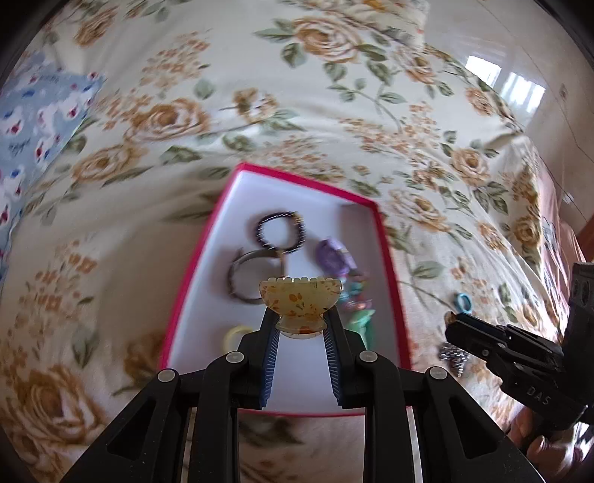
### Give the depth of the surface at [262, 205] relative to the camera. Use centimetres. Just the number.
30

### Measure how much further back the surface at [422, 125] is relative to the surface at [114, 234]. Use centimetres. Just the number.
30

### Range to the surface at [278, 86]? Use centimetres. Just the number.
42

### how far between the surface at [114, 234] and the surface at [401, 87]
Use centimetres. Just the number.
69

